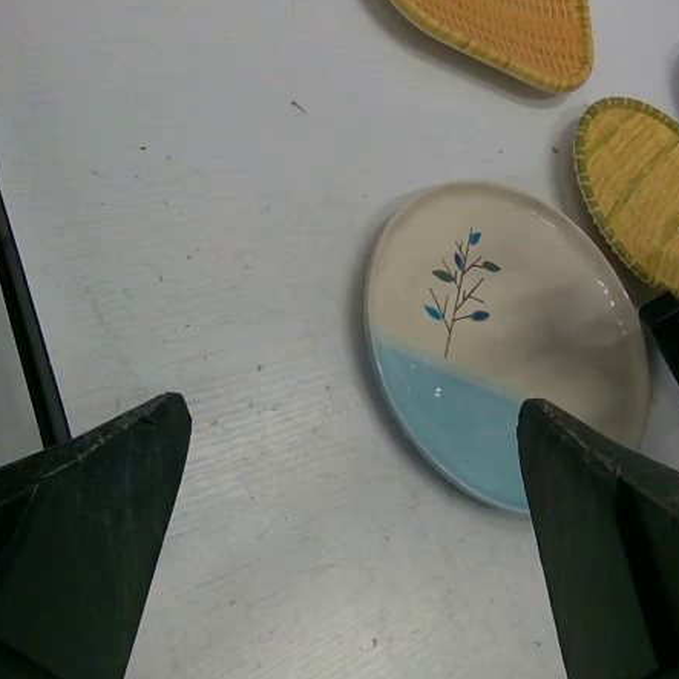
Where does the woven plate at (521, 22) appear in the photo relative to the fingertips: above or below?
above

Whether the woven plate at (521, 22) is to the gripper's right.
yes

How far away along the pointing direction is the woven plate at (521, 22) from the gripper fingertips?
414 mm

